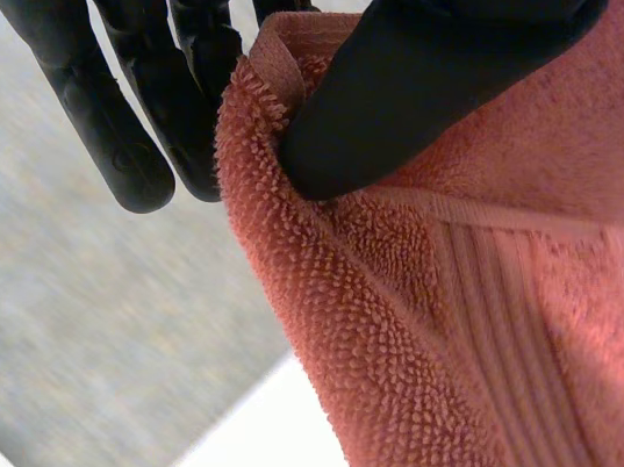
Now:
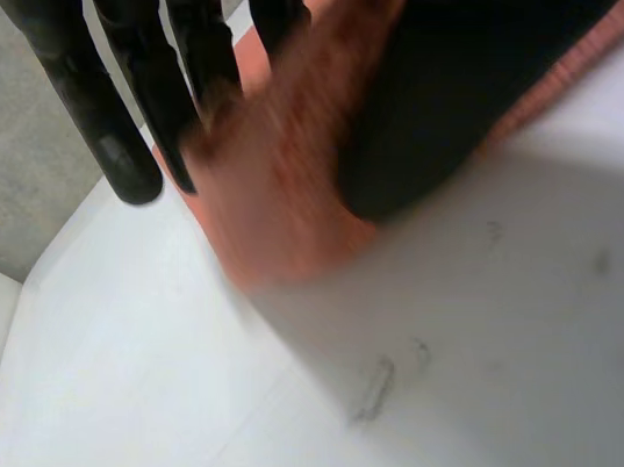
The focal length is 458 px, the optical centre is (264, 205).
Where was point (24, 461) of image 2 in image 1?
out of view
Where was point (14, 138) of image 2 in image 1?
[131, 405]
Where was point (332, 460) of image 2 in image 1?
out of view
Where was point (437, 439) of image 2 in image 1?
out of view
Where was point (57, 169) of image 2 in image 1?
[158, 436]
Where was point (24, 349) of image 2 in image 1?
out of view
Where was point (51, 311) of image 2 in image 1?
out of view
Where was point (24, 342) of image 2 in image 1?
out of view
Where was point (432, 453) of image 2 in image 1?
out of view
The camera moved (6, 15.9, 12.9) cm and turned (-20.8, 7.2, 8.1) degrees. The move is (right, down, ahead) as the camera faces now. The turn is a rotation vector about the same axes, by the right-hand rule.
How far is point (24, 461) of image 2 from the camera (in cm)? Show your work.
Match in image 1: out of view, so can't triangulate
Depth ~ 25.2 cm
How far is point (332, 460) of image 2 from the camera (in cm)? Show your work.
Match in image 1: out of view, so can't triangulate
Depth ~ 10.9 cm
